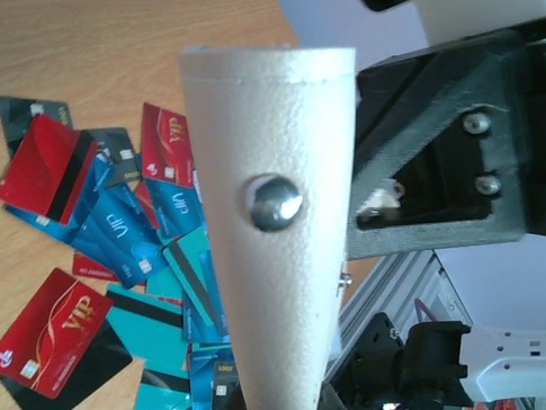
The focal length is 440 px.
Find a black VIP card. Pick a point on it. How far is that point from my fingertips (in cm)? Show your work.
Where the fingertips would meet: at (283, 405), depth ~ 9.5 cm
Black VIP card: at (115, 142), depth ~ 40.5 cm
Ahead = object depth - fingertip depth = 40.5 - 9.5 = 31.0 cm
Right of the fingertips ~ -15.3 cm
Down from the fingertips ~ -13.2 cm
Total distance = sqrt(ahead**2 + right**2 + down**2) = sqrt(31.0**2 + (-15.3)**2 + (-13.2)**2) = 37.0 cm
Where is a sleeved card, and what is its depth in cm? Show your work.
Position in the image: (167, 159)
Edges: (156, 107), (180, 236)
Span in the image = sqrt((180 - 156)**2 + (236 - 107)**2) = 131 px
Real span ~ 13.7 cm
Distance from the camera = focal length * real span / span in the image = 440 * 13.7 / 131 = 46.0 cm
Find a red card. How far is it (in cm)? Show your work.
Position in the image: (42, 347)
Edges: (18, 382), (80, 282)
Span in the image = sqrt((80 - 18)**2 + (382 - 282)**2) = 118 px
Real span ~ 8.4 cm
Distance from the camera = focal length * real span / span in the image = 440 * 8.4 / 118 = 31.3 cm
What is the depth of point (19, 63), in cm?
36.5
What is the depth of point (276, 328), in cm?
5.8
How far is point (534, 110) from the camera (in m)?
0.134
